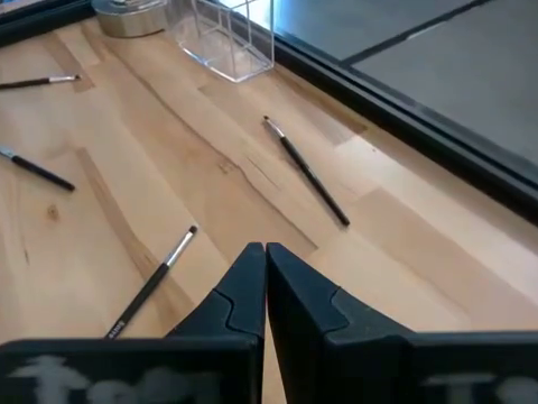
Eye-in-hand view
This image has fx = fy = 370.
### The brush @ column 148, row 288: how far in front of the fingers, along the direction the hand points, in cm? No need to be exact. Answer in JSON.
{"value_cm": 11}

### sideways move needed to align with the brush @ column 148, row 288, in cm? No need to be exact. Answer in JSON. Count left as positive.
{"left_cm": 7}

